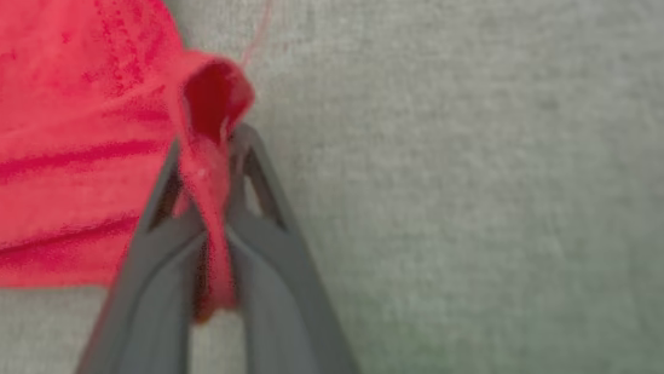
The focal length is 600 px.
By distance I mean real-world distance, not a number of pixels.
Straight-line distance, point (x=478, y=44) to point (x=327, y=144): 3.9 cm.
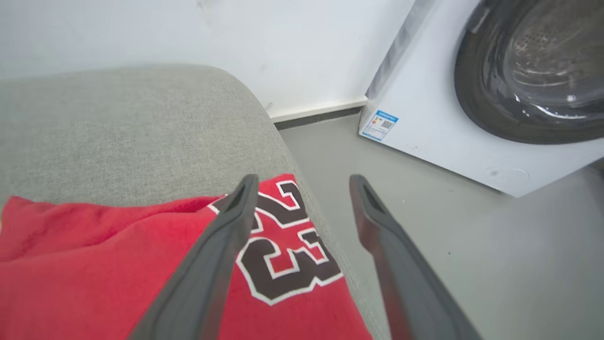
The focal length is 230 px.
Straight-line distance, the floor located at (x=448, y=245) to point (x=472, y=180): 32.6 cm.
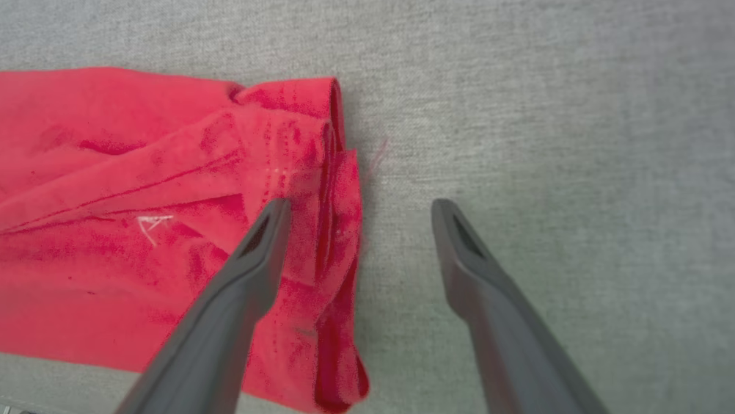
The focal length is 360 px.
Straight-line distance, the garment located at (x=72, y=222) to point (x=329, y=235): 11.2 cm.
